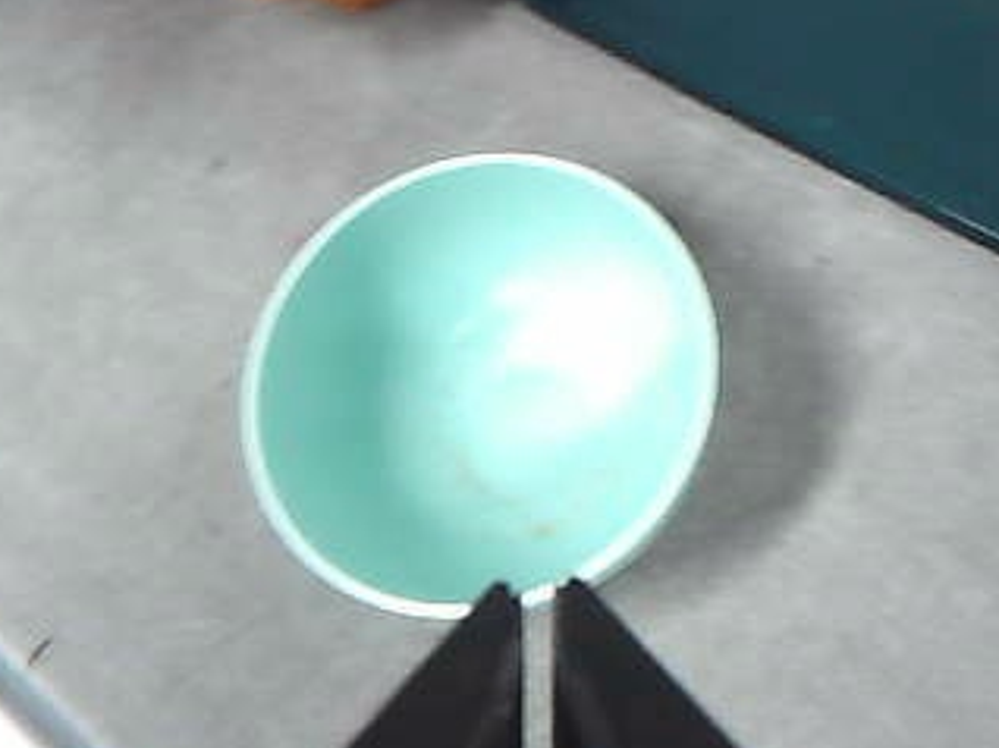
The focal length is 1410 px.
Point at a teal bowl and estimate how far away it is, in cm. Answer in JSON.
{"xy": [482, 356], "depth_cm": 40.6}
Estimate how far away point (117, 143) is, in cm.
47.6
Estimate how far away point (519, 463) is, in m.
0.393
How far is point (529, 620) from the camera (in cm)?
37.6
